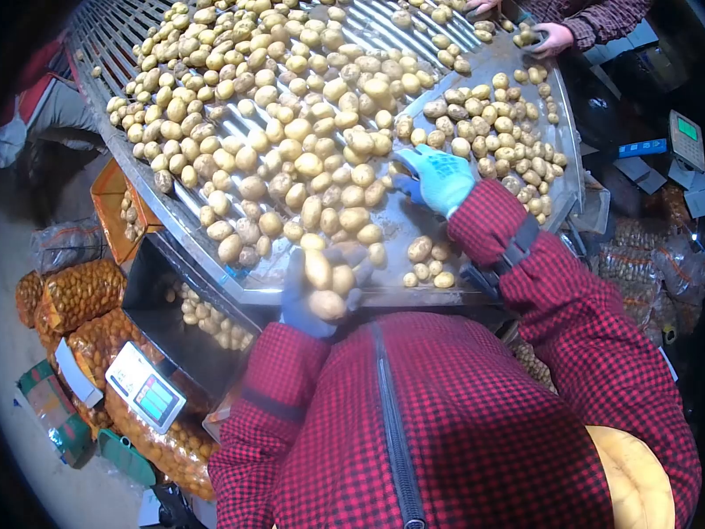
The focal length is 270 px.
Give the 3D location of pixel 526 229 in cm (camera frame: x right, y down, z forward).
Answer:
(20.6, -4.3, 27.3)

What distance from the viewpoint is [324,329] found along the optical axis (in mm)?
369

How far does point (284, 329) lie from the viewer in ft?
1.161

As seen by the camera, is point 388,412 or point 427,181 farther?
point 427,181

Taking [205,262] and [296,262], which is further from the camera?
[205,262]

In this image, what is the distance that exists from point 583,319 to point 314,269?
328 mm

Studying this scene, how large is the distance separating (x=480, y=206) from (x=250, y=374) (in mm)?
377

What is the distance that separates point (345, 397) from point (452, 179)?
0.950 ft

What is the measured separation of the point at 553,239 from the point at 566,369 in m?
0.154

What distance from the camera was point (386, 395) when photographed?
7.91 inches

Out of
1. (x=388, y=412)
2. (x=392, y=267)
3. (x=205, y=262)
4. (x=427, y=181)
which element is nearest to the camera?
(x=388, y=412)

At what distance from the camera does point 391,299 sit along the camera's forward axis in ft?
1.475

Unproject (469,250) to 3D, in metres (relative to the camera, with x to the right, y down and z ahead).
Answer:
(0.143, -0.018, 0.311)

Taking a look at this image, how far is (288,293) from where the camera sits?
355 millimetres

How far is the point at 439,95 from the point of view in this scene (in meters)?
0.441

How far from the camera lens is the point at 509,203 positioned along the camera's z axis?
27.7 centimetres

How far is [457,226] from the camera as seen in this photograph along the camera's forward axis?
31.0 centimetres

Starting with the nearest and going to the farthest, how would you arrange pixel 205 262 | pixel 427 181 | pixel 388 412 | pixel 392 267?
pixel 388 412 < pixel 427 181 < pixel 205 262 < pixel 392 267

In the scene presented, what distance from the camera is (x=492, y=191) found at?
0.288 meters

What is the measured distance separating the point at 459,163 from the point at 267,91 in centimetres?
35.5

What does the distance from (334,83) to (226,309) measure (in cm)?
50.1

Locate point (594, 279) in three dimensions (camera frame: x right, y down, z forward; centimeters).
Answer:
(27.4, 1.6, 21.6)

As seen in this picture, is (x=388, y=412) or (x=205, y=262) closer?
(x=388, y=412)
